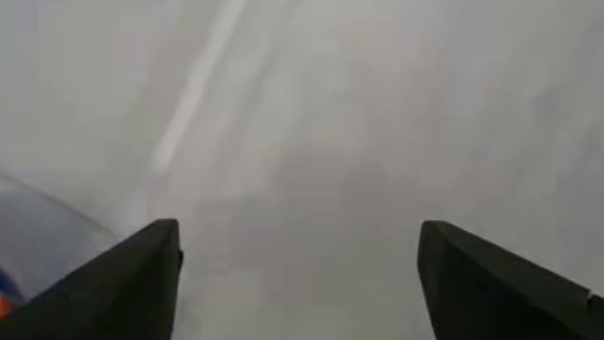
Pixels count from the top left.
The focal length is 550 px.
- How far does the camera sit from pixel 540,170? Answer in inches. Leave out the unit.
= 9.1
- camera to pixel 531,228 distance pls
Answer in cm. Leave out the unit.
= 23.0
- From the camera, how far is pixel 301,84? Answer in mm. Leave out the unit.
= 232
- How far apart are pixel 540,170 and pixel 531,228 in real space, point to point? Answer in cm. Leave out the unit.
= 2.3
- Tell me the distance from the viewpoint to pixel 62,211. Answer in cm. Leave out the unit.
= 23.1
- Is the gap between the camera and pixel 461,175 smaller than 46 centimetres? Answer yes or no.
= yes
